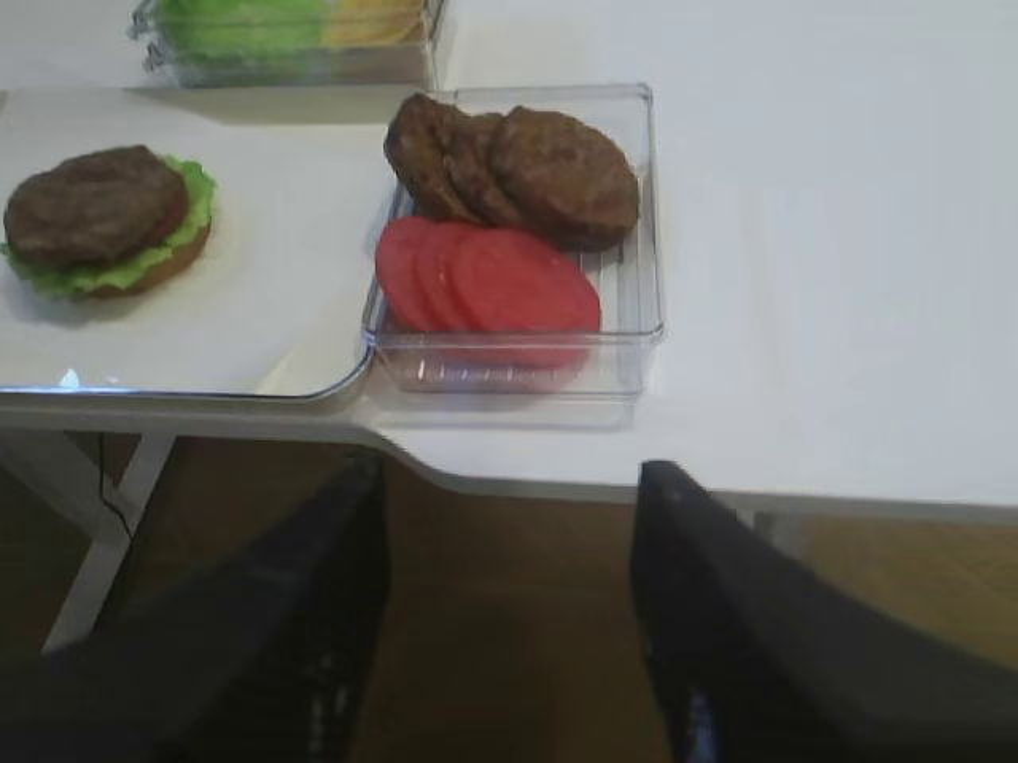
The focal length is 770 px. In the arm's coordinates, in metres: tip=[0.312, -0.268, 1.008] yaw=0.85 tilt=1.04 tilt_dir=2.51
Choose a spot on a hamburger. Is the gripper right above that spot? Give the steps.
Hamburger: at (104, 218)
Where the gripper would land: (583, 760)
Error right in the picture ~ -0.233 m
Error up in the picture ~ 0.252 m
Picture right, in the arm's axes = (cos(yaw), sin(yaw)) = (cos(0.85), sin(0.85)) = (0.660, 0.751)
Picture up, in the arm's axes = (-sin(yaw), cos(yaw)) = (-0.751, 0.660)
Move = error right * picture right + error up * picture up = -0.233 * (0.660, 0.751) + 0.252 * (-0.751, 0.660) = (-0.343, -0.009) m
Goal = tip + move = (0.312, -0.268) + (-0.343, -0.009) = (-0.031, -0.277) m
Length of the move = sqrt((-0.343)**2 + (-0.009)**2) = 0.343 m
Lined up (within 0.02 m)? 0.343 >= 0.02, so no
